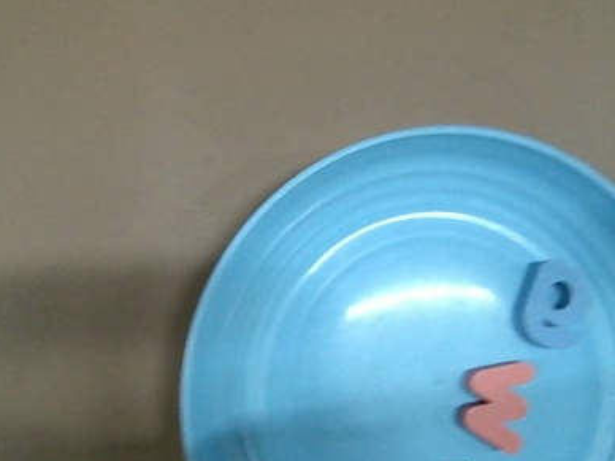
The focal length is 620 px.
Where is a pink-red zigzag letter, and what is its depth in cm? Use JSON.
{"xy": [485, 417], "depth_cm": 23.9}
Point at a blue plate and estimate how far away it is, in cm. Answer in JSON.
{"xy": [436, 257], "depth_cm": 24.5}
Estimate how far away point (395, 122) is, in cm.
25.0
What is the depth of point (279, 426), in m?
0.234
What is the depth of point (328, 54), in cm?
24.9
